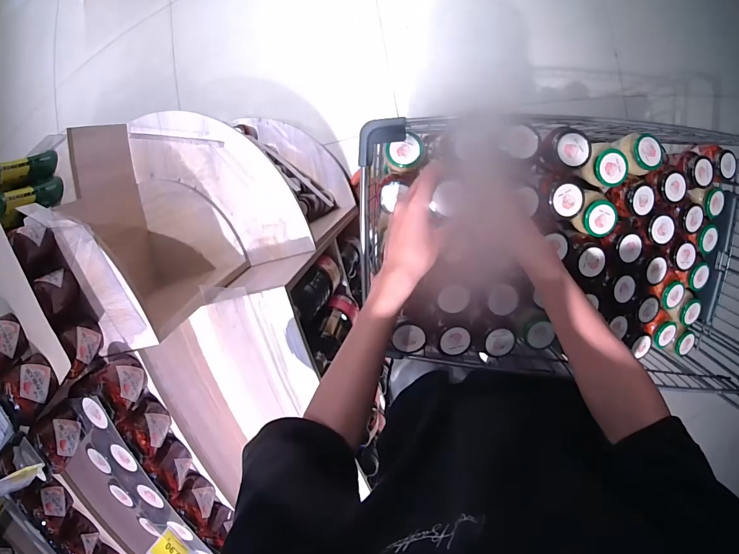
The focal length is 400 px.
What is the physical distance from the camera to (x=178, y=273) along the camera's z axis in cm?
85.1

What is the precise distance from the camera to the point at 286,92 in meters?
1.327

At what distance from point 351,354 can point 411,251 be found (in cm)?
13.4

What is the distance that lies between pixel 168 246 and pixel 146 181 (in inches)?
6.20

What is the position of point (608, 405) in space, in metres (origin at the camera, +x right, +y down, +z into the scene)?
(0.231, 0.130, 0.329)

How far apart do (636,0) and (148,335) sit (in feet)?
5.708

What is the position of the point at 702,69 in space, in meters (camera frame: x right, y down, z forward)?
(1.236, -0.869, 0.996)

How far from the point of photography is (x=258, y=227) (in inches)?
30.87

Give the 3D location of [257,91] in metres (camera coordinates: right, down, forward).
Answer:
(-0.454, -0.677, 1.342)

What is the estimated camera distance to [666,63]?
1.038m

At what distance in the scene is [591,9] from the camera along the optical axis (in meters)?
1.041

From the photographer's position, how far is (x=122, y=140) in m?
0.752

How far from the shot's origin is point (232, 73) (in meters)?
1.324

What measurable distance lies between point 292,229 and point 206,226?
0.197 m

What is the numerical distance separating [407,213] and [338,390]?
21.2 centimetres

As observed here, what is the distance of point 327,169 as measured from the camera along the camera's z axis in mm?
1293

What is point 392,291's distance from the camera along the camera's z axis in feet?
1.439
